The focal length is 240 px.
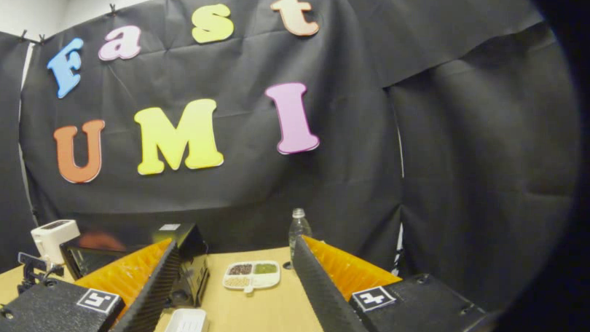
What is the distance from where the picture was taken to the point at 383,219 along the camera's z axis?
0.966 meters

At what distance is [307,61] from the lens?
0.900m

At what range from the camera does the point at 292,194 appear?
2.991 ft

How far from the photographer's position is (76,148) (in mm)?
690

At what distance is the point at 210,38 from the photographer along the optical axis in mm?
839

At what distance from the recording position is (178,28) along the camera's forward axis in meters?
0.801

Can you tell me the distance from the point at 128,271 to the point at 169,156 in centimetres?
85.3

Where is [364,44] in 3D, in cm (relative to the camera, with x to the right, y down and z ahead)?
(36.5, -61.9, 93.3)

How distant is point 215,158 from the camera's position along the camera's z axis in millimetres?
857

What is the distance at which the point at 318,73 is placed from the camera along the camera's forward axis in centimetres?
89.9

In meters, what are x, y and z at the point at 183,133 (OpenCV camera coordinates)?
(-0.432, -0.143, 0.833)

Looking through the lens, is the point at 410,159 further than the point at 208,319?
Yes

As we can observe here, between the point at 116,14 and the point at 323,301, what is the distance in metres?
1.464

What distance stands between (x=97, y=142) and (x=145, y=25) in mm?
694

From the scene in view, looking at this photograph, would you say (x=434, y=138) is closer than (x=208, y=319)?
No

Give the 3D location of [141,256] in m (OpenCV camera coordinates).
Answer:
(-0.080, 0.060, 0.101)

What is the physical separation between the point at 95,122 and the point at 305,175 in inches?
37.21

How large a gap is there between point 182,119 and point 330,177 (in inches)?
25.40

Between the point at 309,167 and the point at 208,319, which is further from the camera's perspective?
the point at 309,167

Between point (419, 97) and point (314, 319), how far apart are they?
81.6 centimetres

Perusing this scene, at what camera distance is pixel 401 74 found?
2.585 feet
